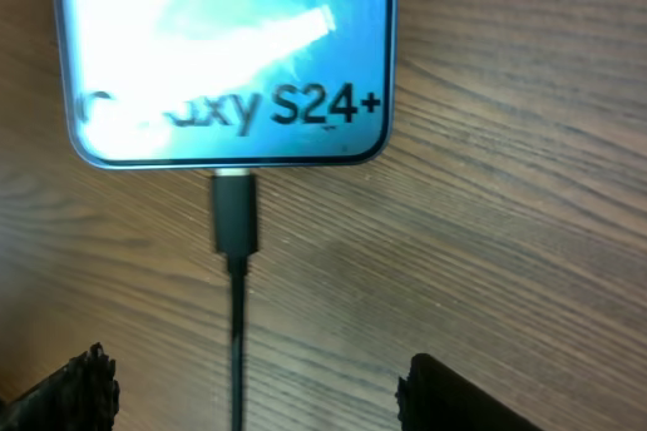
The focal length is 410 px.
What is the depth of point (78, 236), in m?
0.311
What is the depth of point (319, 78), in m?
0.090
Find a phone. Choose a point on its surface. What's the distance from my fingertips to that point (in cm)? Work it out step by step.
Where the fingertips would meet: pixel (265, 373), depth ≈ 9.5 cm
Phone: pixel (215, 83), depth ≈ 9.2 cm
Forward = object depth - fingertip depth = 9.2 - 9.5 = -0.3 cm
Right of the fingertips ≈ -1.1 cm
Down from the fingertips ≈ -6.7 cm
Total distance = sqrt(forward^2 + right^2 + down^2) = sqrt((-0.3)^2 + (-1.1)^2 + (-6.7)^2) = 6.8 cm
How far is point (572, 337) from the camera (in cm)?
20.1
